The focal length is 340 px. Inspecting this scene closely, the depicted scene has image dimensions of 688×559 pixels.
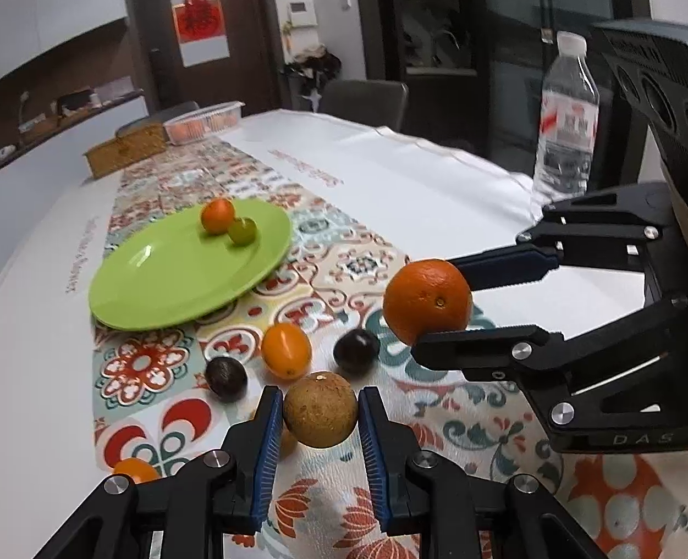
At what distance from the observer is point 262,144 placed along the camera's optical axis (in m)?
0.710

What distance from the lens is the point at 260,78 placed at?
2.137 meters

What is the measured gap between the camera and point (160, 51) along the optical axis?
1.650 m

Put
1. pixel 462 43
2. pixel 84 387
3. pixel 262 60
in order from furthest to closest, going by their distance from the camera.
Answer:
pixel 462 43 > pixel 262 60 > pixel 84 387

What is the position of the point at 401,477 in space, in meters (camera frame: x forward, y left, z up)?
(0.073, -0.015, -0.049)

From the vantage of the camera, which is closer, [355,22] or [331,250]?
[331,250]

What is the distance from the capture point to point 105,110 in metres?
1.348

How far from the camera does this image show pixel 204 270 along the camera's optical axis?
303mm

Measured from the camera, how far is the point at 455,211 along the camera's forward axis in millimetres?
371

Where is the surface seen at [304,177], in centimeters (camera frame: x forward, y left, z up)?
(49.0, 5.7, 15.4)

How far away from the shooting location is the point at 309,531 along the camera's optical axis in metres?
0.128

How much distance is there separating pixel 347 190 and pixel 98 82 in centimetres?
207.6

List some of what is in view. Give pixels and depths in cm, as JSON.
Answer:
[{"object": "round fruit", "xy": [320, 410], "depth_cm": 10.9}]

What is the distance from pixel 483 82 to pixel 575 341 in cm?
156.1

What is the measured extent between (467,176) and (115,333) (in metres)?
0.484

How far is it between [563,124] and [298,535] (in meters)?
0.385

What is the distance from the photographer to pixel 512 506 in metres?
0.057

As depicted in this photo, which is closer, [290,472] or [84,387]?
[290,472]
